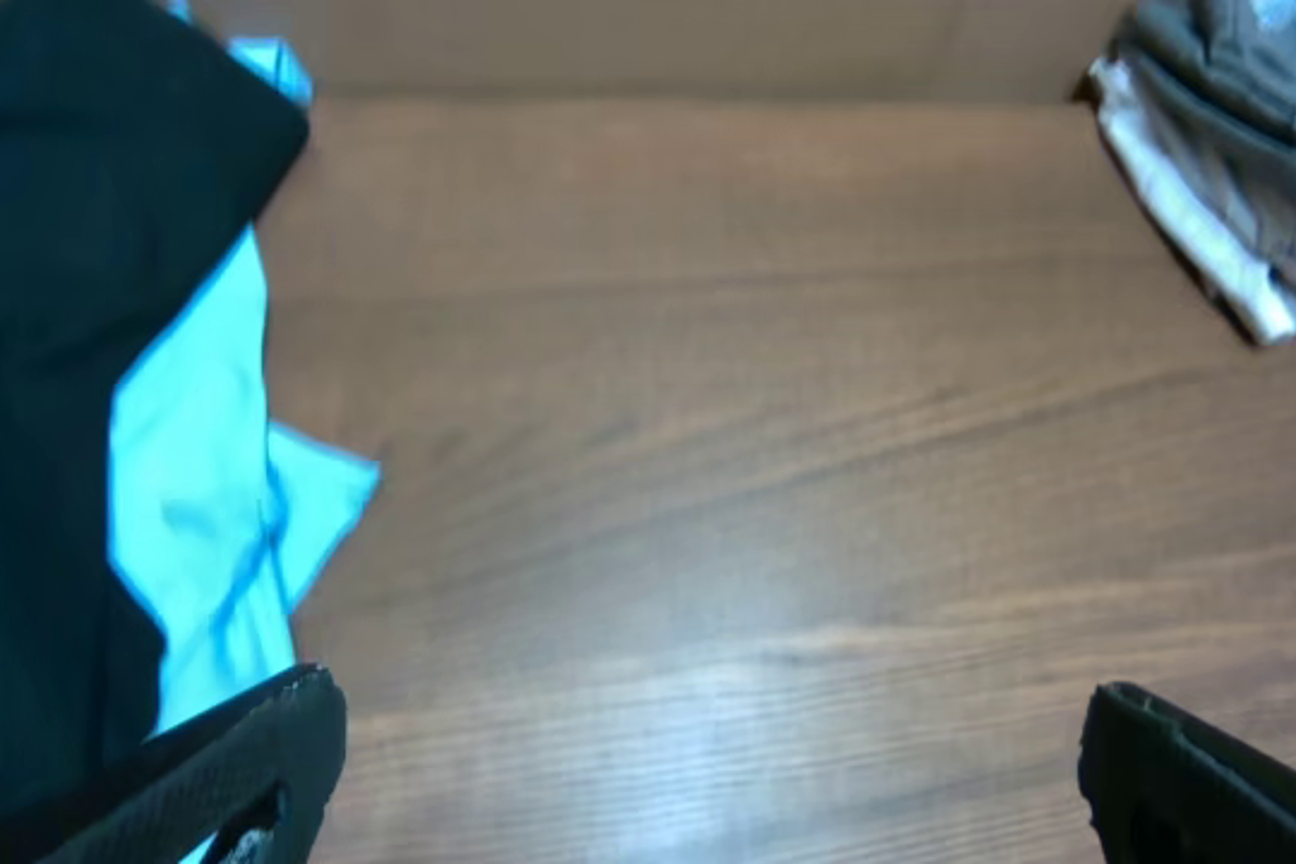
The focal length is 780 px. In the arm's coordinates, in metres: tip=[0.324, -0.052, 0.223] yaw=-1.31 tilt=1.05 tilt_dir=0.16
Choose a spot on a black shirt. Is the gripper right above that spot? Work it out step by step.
Black shirt: pixel (46, 313)
Going straight down, the gripper lands: below the picture
Gap right in the picture ≈ -0.261 m
Gap up in the picture ≈ 0.203 m
Picture right, in the arm's axes = (cos(yaw), sin(yaw)) = (cos(-1.31), sin(-1.31)) = (0.258, -0.966)
Picture up, in the arm's axes = (-sin(yaw), cos(yaw)) = (0.966, 0.258)
Move = gap right × picture right + gap up × picture up = -0.261 × (0.258, -0.966) + 0.203 × (0.966, 0.258) = (0.129, 0.304) m
New position = tip + move = (0.324, -0.052) + (0.129, 0.304) = (0.453, 0.252) m
Length of the move = √(0.129² + 0.304²) = 0.330 m
Lined up (within 0.02 m)? 0.330 ≥ 0.02, so no
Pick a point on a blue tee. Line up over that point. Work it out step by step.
Blue tee: pixel (200, 502)
Going straight down, the gripper lands: below the picture
Gap right in the picture ≈ -0.176 m
Gap up in the picture ≈ 0.126 m
Picture right, in the arm's axes = (cos(yaw), sin(yaw)) = (cos(-1.31), sin(-1.31)) = (0.258, -0.966)
Picture up, in the arm's axes = (-sin(yaw), cos(yaw)) = (0.966, 0.258)
Move = gap right × picture right + gap up × picture up = -0.176 × (0.258, -0.966) + 0.126 × (0.966, 0.258) = (0.076, 0.203) m
New position = tip + move = (0.324, -0.052) + (0.076, 0.203) = (0.400, 0.151) m
Length of the move = √(0.076² + 0.203²) = 0.217 m
Lined up already (within 0.02 m)? 0.217 ≥ 0.02, so no
